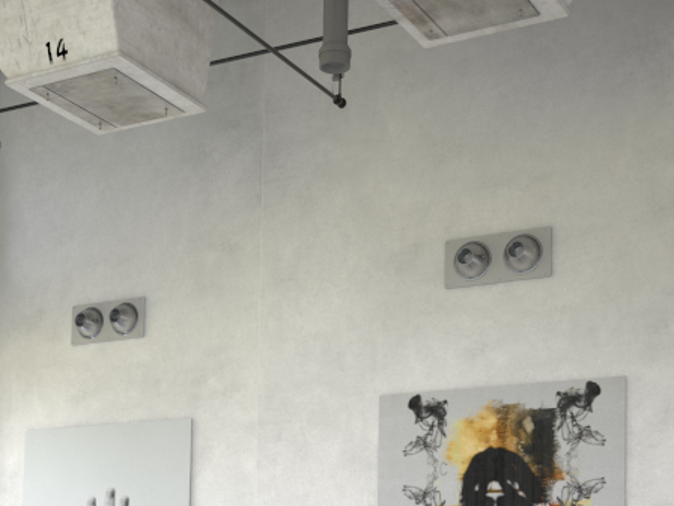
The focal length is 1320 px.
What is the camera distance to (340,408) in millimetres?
12968

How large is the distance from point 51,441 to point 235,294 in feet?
9.35

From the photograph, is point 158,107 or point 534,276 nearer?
point 158,107

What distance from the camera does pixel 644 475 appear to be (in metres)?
11.5

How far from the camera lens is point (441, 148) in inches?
519

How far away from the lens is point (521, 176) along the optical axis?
41.8ft

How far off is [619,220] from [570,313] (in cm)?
90

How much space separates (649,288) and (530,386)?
1309 mm

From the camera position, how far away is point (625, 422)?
1164 centimetres

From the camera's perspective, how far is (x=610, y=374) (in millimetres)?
11839

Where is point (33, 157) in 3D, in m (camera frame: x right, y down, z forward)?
(-3.64, -1.14, 16.25)

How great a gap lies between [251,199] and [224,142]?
0.78m

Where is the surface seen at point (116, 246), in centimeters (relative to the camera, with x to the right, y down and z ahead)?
(-252, -9, 1533)

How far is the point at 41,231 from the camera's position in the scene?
15.9m

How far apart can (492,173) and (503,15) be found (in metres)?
3.07

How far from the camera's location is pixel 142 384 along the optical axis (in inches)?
579

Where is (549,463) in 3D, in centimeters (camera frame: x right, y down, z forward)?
(191, 185, 1185)

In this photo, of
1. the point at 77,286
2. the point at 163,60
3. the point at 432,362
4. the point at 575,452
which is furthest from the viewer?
the point at 77,286

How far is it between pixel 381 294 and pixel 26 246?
5079mm

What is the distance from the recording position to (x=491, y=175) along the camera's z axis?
1288cm

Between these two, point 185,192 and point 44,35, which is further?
point 185,192

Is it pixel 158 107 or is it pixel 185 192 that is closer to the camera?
pixel 158 107

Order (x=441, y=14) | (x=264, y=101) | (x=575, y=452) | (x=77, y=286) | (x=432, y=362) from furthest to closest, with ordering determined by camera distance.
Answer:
(x=77, y=286), (x=264, y=101), (x=432, y=362), (x=575, y=452), (x=441, y=14)
